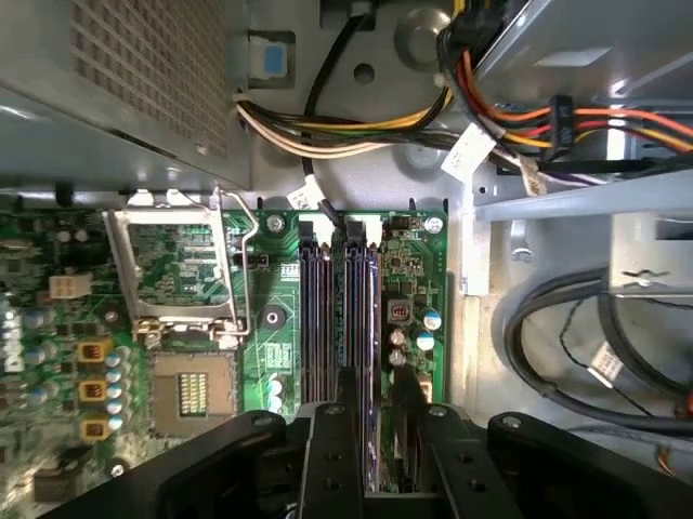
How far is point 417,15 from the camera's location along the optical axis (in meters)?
0.199

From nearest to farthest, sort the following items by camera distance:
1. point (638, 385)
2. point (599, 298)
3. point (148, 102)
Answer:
point (148, 102), point (599, 298), point (638, 385)

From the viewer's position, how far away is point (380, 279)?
187 millimetres

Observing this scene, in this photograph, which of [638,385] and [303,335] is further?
[638,385]

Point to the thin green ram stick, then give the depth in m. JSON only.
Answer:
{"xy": [367, 358], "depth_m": 0.185}

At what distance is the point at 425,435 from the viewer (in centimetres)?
10.1

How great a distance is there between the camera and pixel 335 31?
0.651 feet

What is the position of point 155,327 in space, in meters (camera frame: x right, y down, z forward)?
(-0.087, 0.028, 0.194)

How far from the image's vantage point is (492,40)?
0.137 m

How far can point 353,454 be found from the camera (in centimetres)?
8.9

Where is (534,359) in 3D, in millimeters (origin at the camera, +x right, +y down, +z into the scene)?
(96, 49, 219)

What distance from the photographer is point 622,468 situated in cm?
8.2

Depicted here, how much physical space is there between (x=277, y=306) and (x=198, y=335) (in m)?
0.039

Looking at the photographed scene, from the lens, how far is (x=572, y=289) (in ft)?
0.677

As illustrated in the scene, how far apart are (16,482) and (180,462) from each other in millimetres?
184

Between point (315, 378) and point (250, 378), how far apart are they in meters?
0.032

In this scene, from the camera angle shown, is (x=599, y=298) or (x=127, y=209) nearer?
(x=127, y=209)

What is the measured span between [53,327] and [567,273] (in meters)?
0.249
